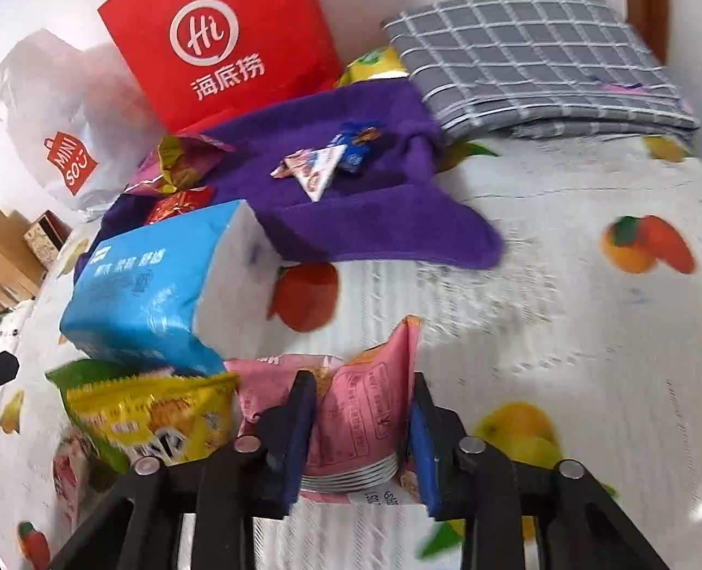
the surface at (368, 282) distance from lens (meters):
0.19
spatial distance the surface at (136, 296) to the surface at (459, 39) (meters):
0.38
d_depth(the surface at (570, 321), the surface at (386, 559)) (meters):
0.04
